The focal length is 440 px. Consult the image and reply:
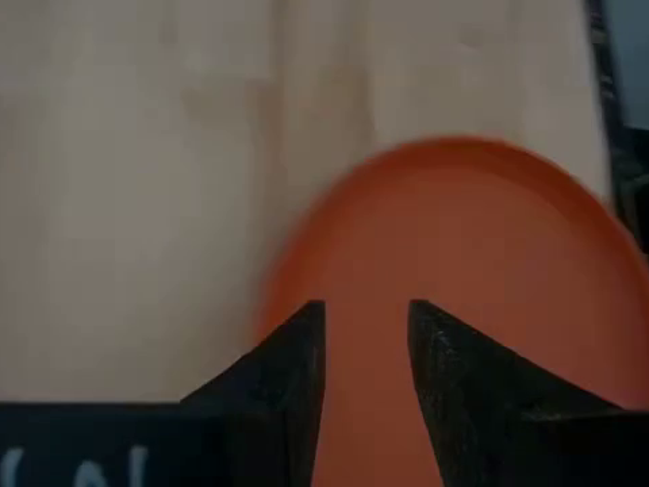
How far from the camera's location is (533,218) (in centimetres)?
21.5

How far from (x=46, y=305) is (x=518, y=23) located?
28.1 cm

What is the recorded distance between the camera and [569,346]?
8.29 inches

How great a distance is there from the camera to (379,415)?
0.18 meters

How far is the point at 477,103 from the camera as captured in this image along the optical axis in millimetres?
236

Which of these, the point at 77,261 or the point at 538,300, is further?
the point at 538,300

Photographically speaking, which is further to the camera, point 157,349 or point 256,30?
point 256,30

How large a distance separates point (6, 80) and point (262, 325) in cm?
14.4

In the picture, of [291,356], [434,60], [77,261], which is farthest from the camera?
[434,60]

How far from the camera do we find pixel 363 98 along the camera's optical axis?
21.9 centimetres

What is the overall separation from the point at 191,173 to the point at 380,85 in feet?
0.34

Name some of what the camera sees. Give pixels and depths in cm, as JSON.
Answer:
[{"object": "plate", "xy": [480, 257], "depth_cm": 21.1}]

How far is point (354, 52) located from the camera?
0.732ft

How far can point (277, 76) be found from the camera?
21.0 centimetres

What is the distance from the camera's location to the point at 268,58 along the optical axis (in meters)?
0.21

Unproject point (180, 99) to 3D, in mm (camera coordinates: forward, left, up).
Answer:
(196, 64, 64)

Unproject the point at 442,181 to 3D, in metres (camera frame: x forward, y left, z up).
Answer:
(0.206, -0.056, 0.029)

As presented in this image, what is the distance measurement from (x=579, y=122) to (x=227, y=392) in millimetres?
267
